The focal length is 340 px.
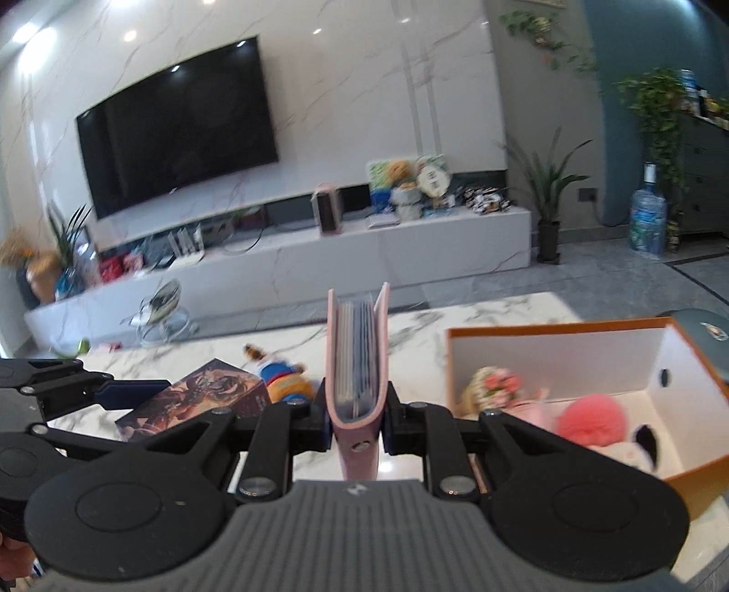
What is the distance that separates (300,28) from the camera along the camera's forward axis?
1.28 metres

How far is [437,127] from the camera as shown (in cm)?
156.4

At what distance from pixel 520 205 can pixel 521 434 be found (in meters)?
2.00

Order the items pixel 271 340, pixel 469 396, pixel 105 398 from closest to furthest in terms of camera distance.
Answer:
pixel 105 398, pixel 469 396, pixel 271 340

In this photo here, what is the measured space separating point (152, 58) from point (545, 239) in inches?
94.64

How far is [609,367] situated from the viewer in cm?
32.8

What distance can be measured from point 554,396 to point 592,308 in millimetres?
1140

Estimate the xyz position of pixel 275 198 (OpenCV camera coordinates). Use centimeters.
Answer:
(-44.5, -57.3, 171.0)

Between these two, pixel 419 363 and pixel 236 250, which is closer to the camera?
pixel 419 363

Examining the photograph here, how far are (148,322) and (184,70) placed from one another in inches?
50.30

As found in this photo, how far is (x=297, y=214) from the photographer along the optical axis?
1773mm

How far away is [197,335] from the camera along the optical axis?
156.7 cm

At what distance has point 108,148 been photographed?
137.9 cm

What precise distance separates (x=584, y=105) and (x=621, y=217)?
80.5cm

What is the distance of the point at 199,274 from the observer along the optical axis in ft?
5.25

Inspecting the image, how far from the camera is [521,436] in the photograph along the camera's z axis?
79 mm

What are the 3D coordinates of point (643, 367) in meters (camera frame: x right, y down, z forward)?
(0.358, 0.076, 0.317)

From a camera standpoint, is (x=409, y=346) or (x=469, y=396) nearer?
(x=469, y=396)

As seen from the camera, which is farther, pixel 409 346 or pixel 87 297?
pixel 87 297

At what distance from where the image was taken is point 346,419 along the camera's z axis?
0.10 m

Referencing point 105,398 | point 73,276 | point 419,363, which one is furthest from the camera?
point 73,276

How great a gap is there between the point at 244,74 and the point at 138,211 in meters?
1.02

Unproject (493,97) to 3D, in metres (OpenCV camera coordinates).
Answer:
(0.710, -1.118, 1.477)
